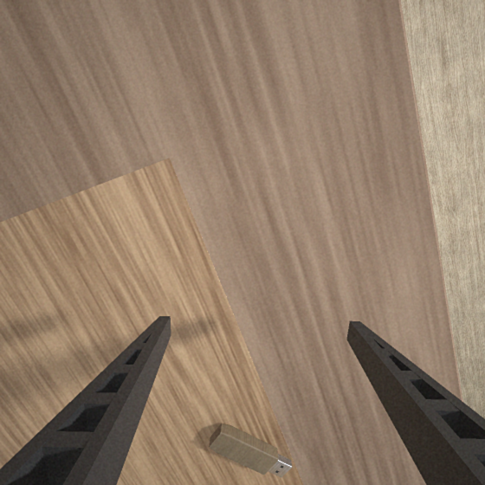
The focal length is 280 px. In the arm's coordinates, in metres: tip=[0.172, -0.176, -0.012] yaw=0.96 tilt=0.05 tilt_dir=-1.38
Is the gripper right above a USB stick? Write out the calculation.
USB stick: pixel (248, 450)
Where the gripper would land: (257, 285)
Offset right in the image ~ -0.001 m
Offset up in the image ~ -0.107 m
Image right, in the arm's axes = (cos(yaw), sin(yaw)) = (cos(0.96), sin(0.96)) = (0.574, 0.819)
Image up, in the arm's axes = (-sin(yaw), cos(yaw)) = (-0.819, 0.574)
Move = offset right * image right + offset up * image up = -0.001 * (0.574, 0.819) + (-0.107) * (-0.819, 0.574) = (0.087, -0.062) m
Goal = tip + move = (0.172, -0.176) + (0.087, -0.062) = (0.259, -0.238) m
Length of the move = sqrt(0.087**2 + (-0.062)**2) = 0.107 m
Lined up (within 0.02 m)? 0.107 >= 0.02, so no
